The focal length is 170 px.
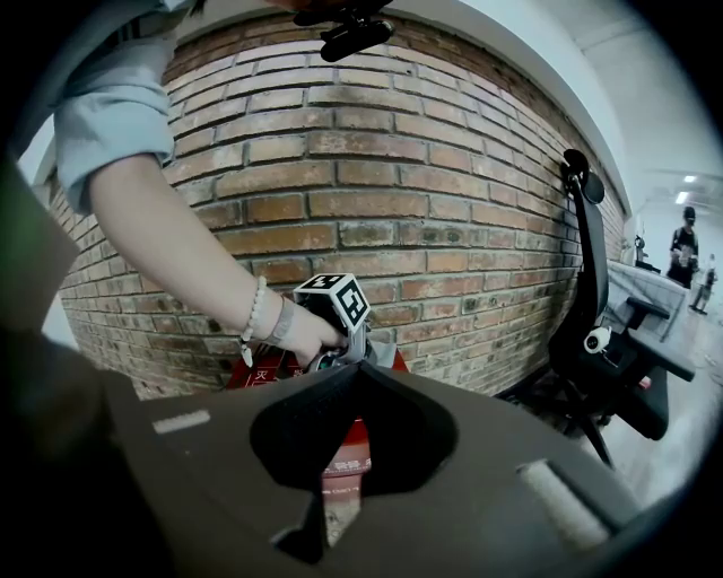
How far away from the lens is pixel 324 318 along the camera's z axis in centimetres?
23.7

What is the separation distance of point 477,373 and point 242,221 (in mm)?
835

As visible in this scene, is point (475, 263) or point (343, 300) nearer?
point (343, 300)

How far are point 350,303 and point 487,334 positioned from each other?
0.50 meters

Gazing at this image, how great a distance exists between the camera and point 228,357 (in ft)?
1.14

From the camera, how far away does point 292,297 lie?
0.34 m

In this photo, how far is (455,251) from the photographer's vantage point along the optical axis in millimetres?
367

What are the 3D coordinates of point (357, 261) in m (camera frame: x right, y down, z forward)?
(-0.011, -0.045, 0.337)

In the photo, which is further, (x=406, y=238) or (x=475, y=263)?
(x=475, y=263)

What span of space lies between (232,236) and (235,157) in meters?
0.16

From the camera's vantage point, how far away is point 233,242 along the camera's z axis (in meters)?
0.28

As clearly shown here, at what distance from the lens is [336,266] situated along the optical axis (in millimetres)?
333

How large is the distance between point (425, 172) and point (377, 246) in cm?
19.0

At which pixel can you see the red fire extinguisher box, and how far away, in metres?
(254, 371), 0.294 metres

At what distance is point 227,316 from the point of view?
5.56 inches

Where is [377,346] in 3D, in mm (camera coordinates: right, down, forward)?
(31, 129, 341)

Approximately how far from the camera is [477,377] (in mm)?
534

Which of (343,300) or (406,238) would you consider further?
(406,238)
